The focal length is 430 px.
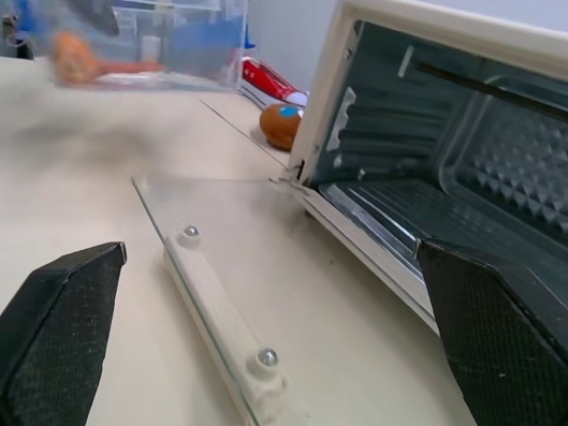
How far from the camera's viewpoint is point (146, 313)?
9.80 inches

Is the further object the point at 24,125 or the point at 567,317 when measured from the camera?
the point at 24,125

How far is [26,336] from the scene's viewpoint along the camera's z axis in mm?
59

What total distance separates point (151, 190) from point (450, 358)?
33.3cm

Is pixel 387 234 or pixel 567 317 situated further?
pixel 387 234

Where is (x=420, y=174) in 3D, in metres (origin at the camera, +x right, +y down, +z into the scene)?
(0.148, -0.042, 0.474)

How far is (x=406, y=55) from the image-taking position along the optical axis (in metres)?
0.367

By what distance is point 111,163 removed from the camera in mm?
410

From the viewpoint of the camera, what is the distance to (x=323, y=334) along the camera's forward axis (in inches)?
10.68

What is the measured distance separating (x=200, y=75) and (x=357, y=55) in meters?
0.140

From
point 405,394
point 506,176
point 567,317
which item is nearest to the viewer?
point 567,317

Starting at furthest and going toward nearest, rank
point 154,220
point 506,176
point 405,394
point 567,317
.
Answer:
point 506,176 → point 154,220 → point 405,394 → point 567,317

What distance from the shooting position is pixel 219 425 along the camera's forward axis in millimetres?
199

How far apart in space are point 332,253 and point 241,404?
178 millimetres

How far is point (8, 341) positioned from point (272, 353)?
0.164 metres

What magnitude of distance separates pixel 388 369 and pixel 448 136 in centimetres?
29.7

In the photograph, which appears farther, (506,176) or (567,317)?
(506,176)

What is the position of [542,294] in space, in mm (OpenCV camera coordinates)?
(42, 13, 71)

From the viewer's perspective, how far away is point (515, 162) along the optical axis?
43.5cm

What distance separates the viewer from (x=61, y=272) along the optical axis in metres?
0.073

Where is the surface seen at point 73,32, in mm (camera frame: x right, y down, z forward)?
(-167, -143, 325)

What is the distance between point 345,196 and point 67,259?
31.3 cm

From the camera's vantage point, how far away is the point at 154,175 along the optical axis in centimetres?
40.9
